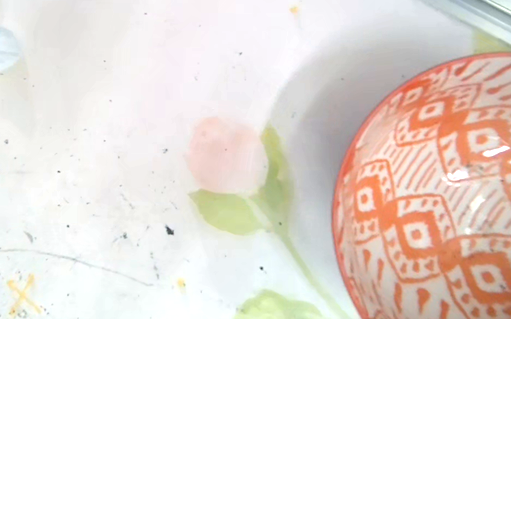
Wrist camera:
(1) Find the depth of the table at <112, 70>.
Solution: 20.4 cm
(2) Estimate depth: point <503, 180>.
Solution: 19.8 cm
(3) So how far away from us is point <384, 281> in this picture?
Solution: 18.6 cm
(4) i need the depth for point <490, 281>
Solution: 19.6 cm
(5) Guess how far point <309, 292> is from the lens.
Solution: 20.4 cm
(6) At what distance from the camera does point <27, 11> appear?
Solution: 20.3 cm
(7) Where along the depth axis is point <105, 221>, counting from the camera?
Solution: 20.0 cm
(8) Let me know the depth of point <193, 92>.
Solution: 20.5 cm
